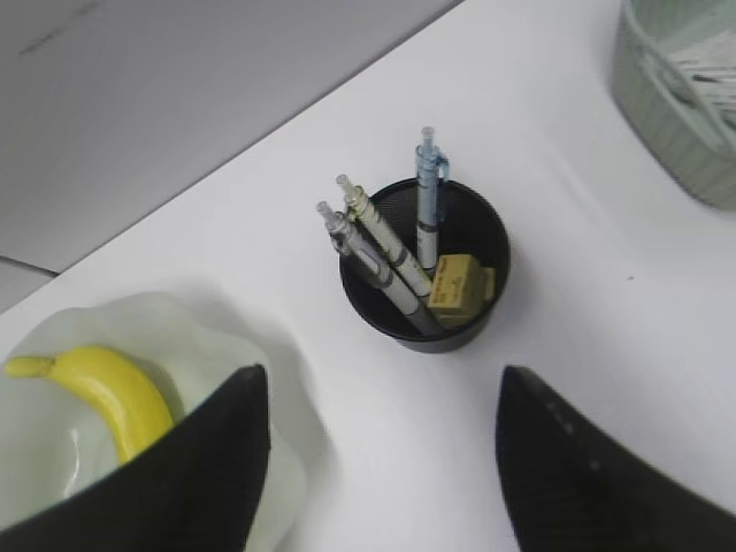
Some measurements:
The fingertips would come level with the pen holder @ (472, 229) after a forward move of 18.3 cm.
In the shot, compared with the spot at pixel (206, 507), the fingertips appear higher.
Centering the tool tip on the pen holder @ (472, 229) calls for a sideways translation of 5.1 cm to the right.
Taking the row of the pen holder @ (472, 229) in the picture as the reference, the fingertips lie below it.
